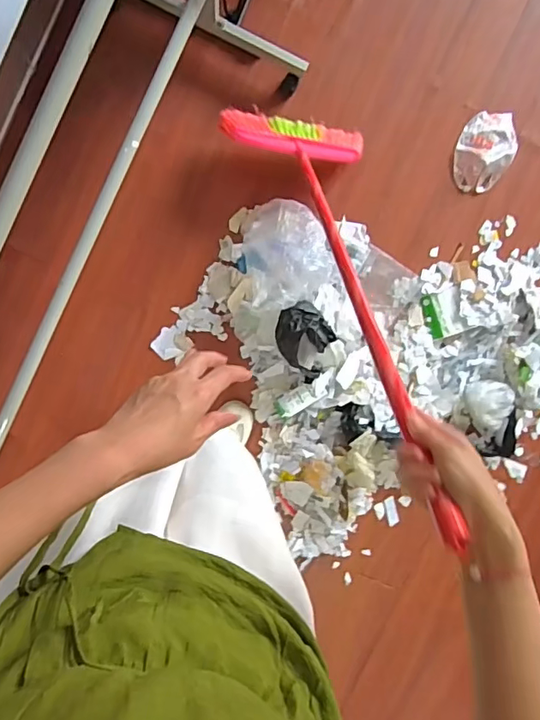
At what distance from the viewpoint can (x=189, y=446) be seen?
0.441 m

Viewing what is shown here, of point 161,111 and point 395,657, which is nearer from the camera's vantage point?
point 161,111

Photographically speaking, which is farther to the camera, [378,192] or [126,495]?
[378,192]

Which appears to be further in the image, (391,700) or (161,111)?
(391,700)

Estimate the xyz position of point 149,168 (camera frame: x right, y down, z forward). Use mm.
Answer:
(-280, -446, 1232)

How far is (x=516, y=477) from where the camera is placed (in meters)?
1.354

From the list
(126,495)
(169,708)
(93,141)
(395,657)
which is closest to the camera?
(169,708)

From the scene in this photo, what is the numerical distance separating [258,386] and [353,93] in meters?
0.732

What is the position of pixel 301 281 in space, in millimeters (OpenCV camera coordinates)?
(67, -167, 1129)

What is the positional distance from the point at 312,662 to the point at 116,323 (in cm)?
95.8

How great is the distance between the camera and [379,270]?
4.212ft

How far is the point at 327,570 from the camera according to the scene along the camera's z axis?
1349mm

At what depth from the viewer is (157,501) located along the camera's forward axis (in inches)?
24.86

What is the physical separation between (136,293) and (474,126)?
90.0 cm

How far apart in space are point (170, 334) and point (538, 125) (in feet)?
3.370

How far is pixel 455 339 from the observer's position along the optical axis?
1306mm

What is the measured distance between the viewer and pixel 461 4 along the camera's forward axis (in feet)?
4.086

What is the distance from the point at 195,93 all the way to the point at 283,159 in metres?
0.245

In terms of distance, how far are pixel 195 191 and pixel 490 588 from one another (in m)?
1.063

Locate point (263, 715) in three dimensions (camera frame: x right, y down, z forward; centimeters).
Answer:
(-0.3, 17.7, 26.3)

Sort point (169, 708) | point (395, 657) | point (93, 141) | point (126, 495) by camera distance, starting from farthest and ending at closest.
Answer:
1. point (395, 657)
2. point (93, 141)
3. point (126, 495)
4. point (169, 708)

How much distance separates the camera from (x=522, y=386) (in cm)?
129.3

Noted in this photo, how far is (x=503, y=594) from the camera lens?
41.7cm
